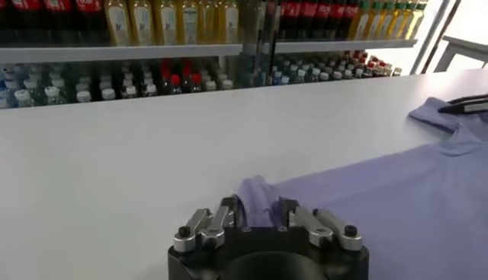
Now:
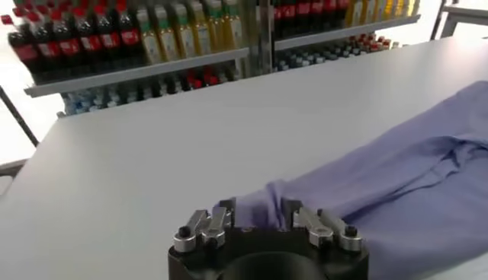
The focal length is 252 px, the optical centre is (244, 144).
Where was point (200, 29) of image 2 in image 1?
[187, 10]
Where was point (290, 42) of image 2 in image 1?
[289, 47]
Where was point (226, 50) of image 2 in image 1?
[215, 43]
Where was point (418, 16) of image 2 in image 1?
[415, 41]
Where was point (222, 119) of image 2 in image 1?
[240, 155]
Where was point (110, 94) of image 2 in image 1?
[52, 76]
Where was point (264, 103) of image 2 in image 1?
[300, 132]
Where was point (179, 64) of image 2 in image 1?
[153, 51]
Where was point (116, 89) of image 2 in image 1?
[61, 70]
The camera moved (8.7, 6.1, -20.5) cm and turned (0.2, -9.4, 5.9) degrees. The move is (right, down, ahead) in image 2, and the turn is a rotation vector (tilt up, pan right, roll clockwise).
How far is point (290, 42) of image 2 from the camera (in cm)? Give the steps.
Same point in image 1: (289, 47)
Lens distortion: small
Corrected for the turn = (289, 47) rotated by (-0.2, 9.4, -5.9) degrees = (322, 38)
Disparity in x = 322 - 290 = 32 px
Pixels from centre = 322 - 244 = 78 px
Depth = (focal length * move right - pixels from centre * move ahead) / disparity = (252 * 8.7 - 78 * (-20.5)) / 32 = (2192.4 - (-1599)) / 32 = 3791.4 / 32 = 118.5 cm
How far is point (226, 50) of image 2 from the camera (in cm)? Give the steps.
Same point in image 1: (215, 43)
Lens distortion: small
Corrected for the turn = (215, 43) rotated by (-0.2, 9.4, -5.9) degrees = (246, 46)
Disparity in x = 246 - 226 = 20 px
Pixels from centre = 246 - 244 = 2 px
Depth = (focal length * move right - pixels from centre * move ahead) / disparity = (252 * 8.7 - 2 * (-20.5)) / 20 = (2192.4 - (-41)) / 20 = 2233.4 / 20 = 111.7 cm
